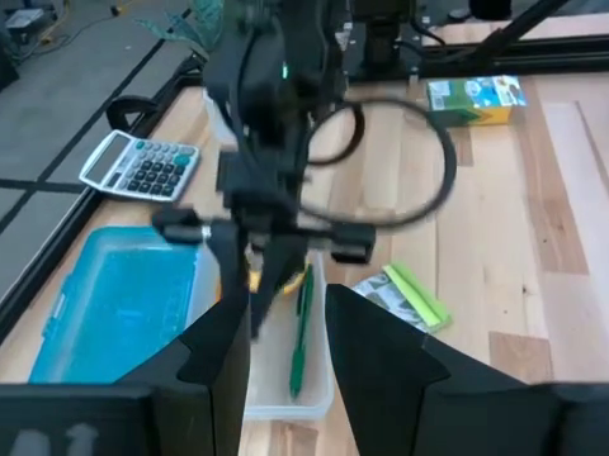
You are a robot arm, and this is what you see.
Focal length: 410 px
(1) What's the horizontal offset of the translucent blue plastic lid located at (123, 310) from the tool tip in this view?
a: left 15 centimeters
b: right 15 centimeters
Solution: a
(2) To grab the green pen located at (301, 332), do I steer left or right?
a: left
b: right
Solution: b
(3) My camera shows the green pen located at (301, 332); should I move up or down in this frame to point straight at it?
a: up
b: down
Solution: b
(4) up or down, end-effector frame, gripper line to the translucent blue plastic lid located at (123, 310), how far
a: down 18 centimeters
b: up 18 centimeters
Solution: a
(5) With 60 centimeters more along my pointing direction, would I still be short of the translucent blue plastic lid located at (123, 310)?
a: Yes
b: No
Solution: b
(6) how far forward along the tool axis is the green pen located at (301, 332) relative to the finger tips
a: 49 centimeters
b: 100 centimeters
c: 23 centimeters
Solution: c
